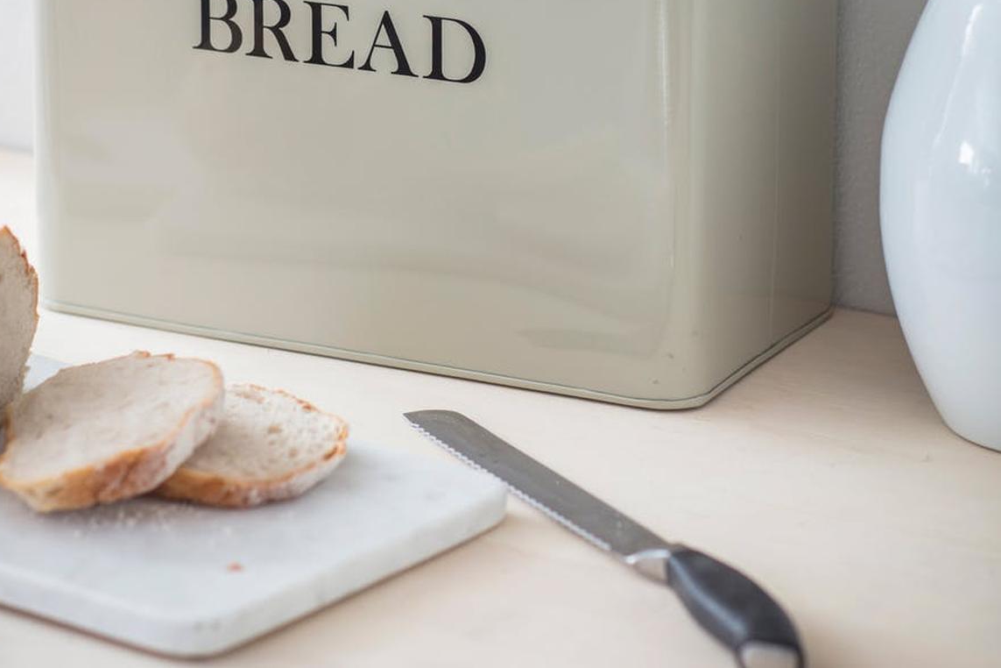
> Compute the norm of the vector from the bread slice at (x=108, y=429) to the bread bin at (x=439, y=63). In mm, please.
216
